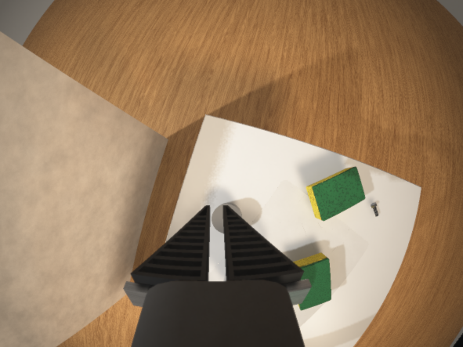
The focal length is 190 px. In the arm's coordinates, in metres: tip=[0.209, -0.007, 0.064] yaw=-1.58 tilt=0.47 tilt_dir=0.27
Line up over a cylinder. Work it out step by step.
Cylinder: pixel (218, 215)
Spot straight below the gripper: (229, 197)
Gap right in the image ≈ -0.016 m
Gap up in the image ≈ -0.026 m
Image right, in the arm's axes = (cos(yaw), sin(yaw)) = (cos(-1.58), sin(-1.58)) = (-0.009, -1.000)
Image up, in the arm's axes = (-sin(yaw), cos(yaw)) = (1.000, -0.009)
Move = gap right × image right + gap up × image up = -0.016 × (-0.009, -1.000) + (-0.026) × (1.000, -0.009) = (-0.026, 0.016) m
Goal = tip + move = (0.209, -0.007) + (-0.026, 0.016) = (0.183, 0.009) m
Distance to move = √((-0.026)² + 0.016²) = 0.031 m
Already lined up (within 0.02 m)? 0.031 ≥ 0.02, so no
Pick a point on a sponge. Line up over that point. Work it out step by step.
Sponge: pixel (335, 193)
Spot straight below the gripper: (229, 197)
Gap right in the image ≈ 0.172 m
Gap up in the image ≈ 0.001 m
Image right, in the arm's axes = (cos(yaw), sin(yaw)) = (cos(-1.58), sin(-1.58)) = (-0.009, -1.000)
Image up, in the arm's axes = (-sin(yaw), cos(yaw)) = (1.000, -0.009)
Move = gap right × image right + gap up × image up = 0.172 × (-0.009, -1.000) + 0.001 × (1.000, -0.009) = (-0.001, -0.172) m
Goal = tip + move = (0.209, -0.007) + (-0.001, -0.172) = (0.208, -0.179) m
Distance to move = √((-0.001)² + (-0.172)²) = 0.172 m
Already lined up (within 0.02 m)? 0.172 ≥ 0.02, so no
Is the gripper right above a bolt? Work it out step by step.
Bolt: pixel (374, 208)
Spot straight below the gripper: (229, 197)
Gap right in the image ≈ 0.281 m
Gap up in the image ≈ -0.038 m
Image right, in the arm's axes = (cos(yaw), sin(yaw)) = (cos(-1.58), sin(-1.58)) = (-0.009, -1.000)
Image up, in the arm's axes = (-sin(yaw), cos(yaw)) = (1.000, -0.009)
Move = gap right × image right + gap up × image up = 0.281 × (-0.009, -1.000) + (-0.038) × (1.000, -0.009) = (-0.041, -0.281) m
Goal = tip + move = (0.209, -0.007) + (-0.041, -0.281) = (0.168, -0.288) m
Distance to move = √((-0.041)² + (-0.281)²) = 0.284 m
Lined up (within 0.02 m)? 0.284 ≥ 0.02, so no
